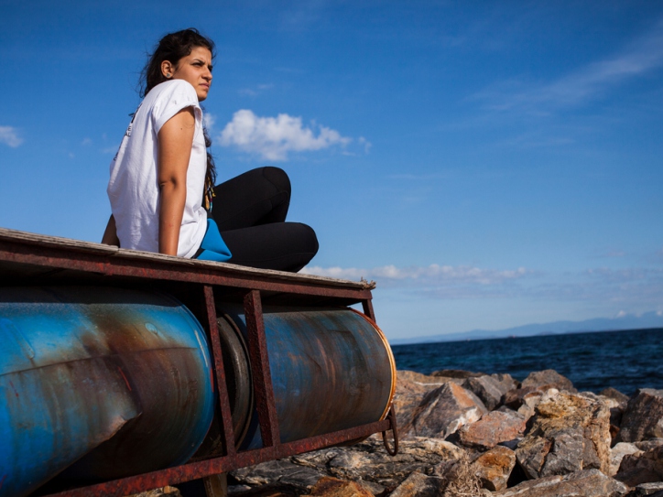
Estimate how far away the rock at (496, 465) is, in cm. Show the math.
Edge pixels: (498, 445), (498, 491)
Actual size ≈ 26.1 cm
Size in pixels = 491 - 445 = 46 px
Focal length ≈ 690 px
Distance = focal length · actual size / size in pixels = 690 · 26.1 / 46 = 391.5 cm
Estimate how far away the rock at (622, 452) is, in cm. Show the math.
Edge pixels: (608, 474), (636, 446)
Actual size ≈ 30.4 cm
Size in pixels = √((636 - 608)² + (474 - 446)²) = 40 px
Distance = focal length · actual size / size in pixels = 690 · 30.4 / 40 = 524.4 cm
